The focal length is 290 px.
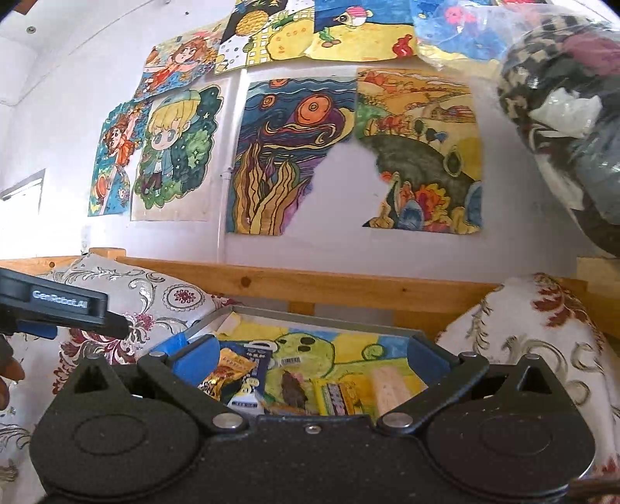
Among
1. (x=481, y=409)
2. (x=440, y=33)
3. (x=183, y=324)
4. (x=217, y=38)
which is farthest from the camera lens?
(x=217, y=38)

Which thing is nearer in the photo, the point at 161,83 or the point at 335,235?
the point at 335,235

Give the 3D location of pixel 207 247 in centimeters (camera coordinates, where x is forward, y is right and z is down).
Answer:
(62.3, -23.8, -4.7)

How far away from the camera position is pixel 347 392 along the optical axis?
335mm

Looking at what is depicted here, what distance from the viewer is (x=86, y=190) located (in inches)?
28.55

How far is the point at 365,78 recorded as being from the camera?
20.94 inches

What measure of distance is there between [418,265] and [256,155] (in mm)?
408

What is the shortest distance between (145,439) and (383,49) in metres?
0.73

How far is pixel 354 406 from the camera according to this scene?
308 mm

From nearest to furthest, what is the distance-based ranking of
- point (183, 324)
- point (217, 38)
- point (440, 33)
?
point (183, 324) < point (440, 33) < point (217, 38)

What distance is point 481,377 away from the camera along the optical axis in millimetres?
72

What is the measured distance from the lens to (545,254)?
469mm

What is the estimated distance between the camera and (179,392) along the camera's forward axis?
6.4cm

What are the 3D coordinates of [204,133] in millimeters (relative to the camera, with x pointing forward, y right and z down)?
(614, -263, -324)

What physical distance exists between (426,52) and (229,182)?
0.53 metres

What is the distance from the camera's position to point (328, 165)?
561 mm

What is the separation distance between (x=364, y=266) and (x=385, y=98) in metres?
0.36

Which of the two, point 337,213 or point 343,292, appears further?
point 337,213

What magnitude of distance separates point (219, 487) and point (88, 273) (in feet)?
1.79

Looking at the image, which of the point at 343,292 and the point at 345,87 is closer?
the point at 343,292

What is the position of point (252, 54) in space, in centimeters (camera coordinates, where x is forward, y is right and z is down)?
(56.4, -15.0, -52.9)

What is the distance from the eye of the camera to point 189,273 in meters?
0.56

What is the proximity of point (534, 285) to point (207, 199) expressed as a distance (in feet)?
2.13
